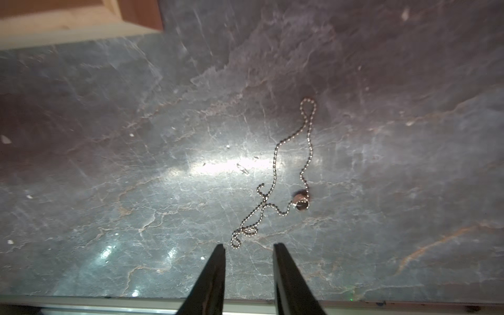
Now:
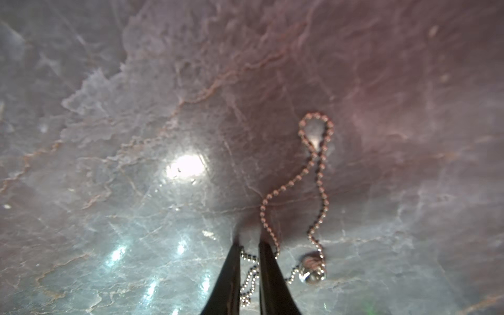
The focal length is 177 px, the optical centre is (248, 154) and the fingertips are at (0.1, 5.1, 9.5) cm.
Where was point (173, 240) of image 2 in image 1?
[219, 171]
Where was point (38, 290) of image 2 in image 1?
[114, 206]
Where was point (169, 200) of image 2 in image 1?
[225, 141]
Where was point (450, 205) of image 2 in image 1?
[381, 162]
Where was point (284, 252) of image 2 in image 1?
[284, 188]
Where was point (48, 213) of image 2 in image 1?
[153, 142]
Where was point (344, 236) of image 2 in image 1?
[321, 179]
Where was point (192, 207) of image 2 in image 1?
[236, 147]
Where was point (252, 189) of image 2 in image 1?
[272, 138]
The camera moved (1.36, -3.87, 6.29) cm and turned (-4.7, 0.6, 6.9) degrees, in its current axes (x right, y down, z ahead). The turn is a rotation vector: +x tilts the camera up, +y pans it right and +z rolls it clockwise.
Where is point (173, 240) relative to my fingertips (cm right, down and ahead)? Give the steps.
Match in image 1: (219, 171)
Lens distortion: small
Without the rotation = (219, 171) rotated by (4.7, -0.6, -6.9) degrees = (219, 160)
Shift in y = 160 − 240 = -80 px
Pixels from centre = 160 − 154 = 6 px
Depth = (focal length × move down − pixels from centre × move ahead) / shift = (177 × (-3.87) − 6 × 6.29) / (-80) = (-684.99 − 37.74) / (-80) = -722.73 / (-80) = 9.0 cm
Right of the camera ≈ -3.8 cm
Down from the camera ≈ 4.1 cm
From the fingertips = (right, down, depth) − fingertips = (-3.8, 4.1, 9.0) − (0.1, 5.1, 9.5) = (-3.9, -1.0, -0.5) cm
If I closed now, would that point be between the fingertips? maybe
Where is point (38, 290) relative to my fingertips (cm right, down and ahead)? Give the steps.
Match in image 1: (114, 206)
Lens distortion: small
Without the rotation = (114, 206) rotated by (4.7, -0.6, -6.9) degrees = (121, 206)
Shift in y = 206 − 290 = -84 px
Pixels from centre = 206 − 154 = 52 px
Depth = (focal length × move down − pixels from centre × move ahead) / shift = (177 × (-3.87) − 52 × 6.29) / (-84) = (-684.99 − 327.08) / (-84) = -1012.07 / (-84) = 12.0 cm
Right of the camera ≈ -14.3 cm
Down from the camera ≈ 8.7 cm
From the fingertips = (right, down, depth) − fingertips = (-14.3, 8.7, 12.0) − (0.1, 5.1, 9.5) = (-14.4, 3.6, 2.5) cm
If I closed now, would that point be between the fingertips? no
